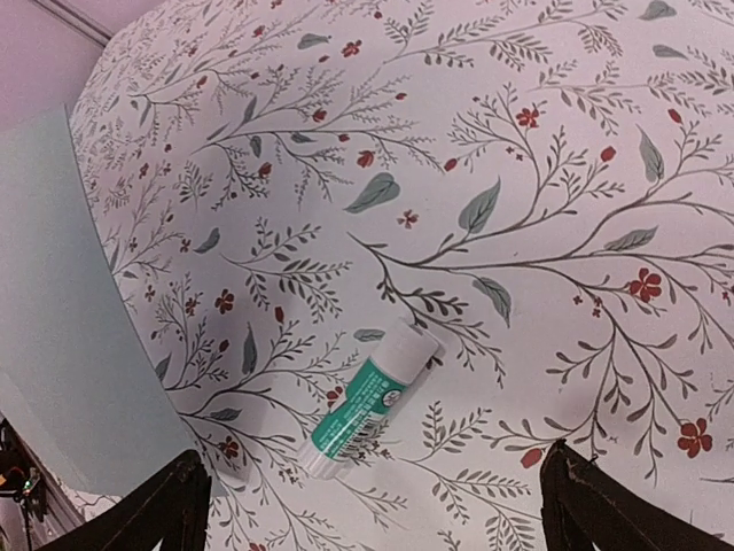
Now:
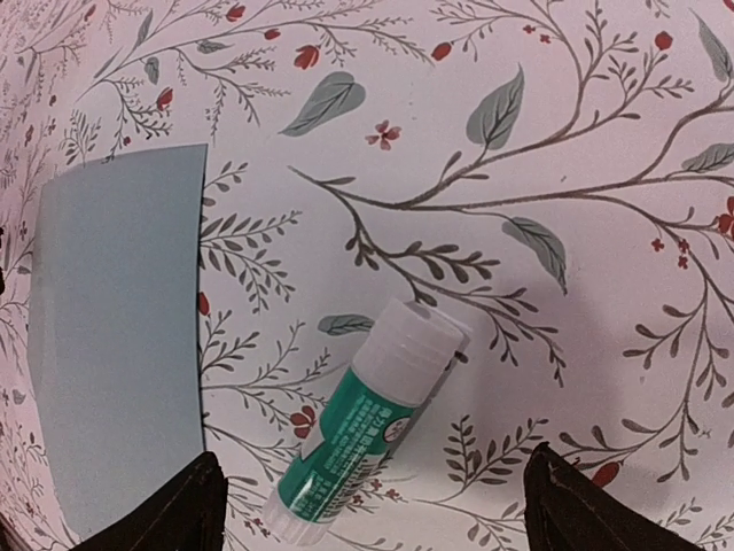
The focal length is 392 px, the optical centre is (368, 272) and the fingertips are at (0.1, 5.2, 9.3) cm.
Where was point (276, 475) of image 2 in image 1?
[310, 433]
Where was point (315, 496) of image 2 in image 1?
[335, 437]
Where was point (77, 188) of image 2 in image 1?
[189, 222]
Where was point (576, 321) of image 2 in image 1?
[514, 346]
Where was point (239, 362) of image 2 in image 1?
[298, 354]
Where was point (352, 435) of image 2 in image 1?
[363, 396]
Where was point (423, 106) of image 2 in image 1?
[434, 201]
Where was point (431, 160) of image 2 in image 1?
[434, 237]
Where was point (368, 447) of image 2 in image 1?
[372, 406]
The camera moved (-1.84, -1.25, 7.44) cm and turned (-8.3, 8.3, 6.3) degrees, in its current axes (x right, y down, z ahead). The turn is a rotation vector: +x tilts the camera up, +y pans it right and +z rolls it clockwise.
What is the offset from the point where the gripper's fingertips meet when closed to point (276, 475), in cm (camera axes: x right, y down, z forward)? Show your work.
In image 1: (310, 433)
Lens distortion: too large to triangulate
Depth ≈ 13.2 cm
Right of the camera ≈ -3.5 cm
Down from the camera ≈ 7.7 cm
Offset = (right, down, depth) - fingertips = (-3.5, 7.7, 13.2) - (0.1, 5.2, 9.3) = (-3.6, 2.5, 3.9) cm
If I closed now, would that point be between the fingertips? no
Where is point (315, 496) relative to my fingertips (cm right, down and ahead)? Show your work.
In image 1: (335, 437)
Lens distortion: too large to triangulate
Depth ≈ 10.2 cm
Right of the camera ≈ -1.6 cm
Down from the camera ≈ 6.6 cm
Offset = (right, down, depth) - fingertips = (-1.6, 6.6, 10.2) - (0.1, 5.2, 9.3) = (-1.7, 1.4, 0.9) cm
If I closed now, would that point be between the fingertips? maybe
